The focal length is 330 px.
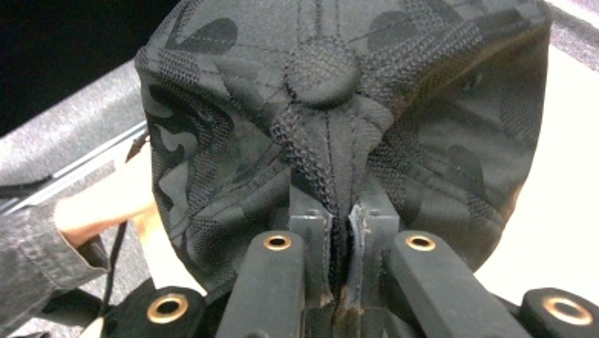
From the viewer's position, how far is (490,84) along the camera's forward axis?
11.1cm

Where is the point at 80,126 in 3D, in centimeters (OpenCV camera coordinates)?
(-90.6, -17.8, 136.9)

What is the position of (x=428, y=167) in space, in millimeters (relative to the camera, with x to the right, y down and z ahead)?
(43, -1, 111)

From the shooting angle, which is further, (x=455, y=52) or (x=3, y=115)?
(x=3, y=115)

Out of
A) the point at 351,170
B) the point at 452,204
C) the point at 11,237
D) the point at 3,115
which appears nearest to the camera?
the point at 351,170

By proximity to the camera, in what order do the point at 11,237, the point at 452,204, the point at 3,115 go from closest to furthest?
the point at 452,204 < the point at 11,237 < the point at 3,115

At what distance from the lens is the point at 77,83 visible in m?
1.28

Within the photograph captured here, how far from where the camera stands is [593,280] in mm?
325

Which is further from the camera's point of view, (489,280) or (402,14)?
(489,280)

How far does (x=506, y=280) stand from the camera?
0.34 metres

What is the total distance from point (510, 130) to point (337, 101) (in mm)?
80

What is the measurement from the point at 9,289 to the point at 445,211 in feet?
1.32

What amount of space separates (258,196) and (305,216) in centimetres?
2.6

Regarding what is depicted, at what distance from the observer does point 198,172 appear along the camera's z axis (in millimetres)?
125

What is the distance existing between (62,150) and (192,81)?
153.2 centimetres

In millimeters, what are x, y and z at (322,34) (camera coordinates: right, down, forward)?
(6, -38, 93)

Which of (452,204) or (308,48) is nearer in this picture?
(308,48)

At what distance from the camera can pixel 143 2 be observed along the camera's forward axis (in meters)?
1.15

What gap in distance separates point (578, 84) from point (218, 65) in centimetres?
51.6

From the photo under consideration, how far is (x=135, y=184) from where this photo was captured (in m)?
0.35

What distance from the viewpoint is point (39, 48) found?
3.518ft

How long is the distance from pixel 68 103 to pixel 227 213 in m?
1.69

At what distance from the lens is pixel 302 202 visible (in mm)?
86
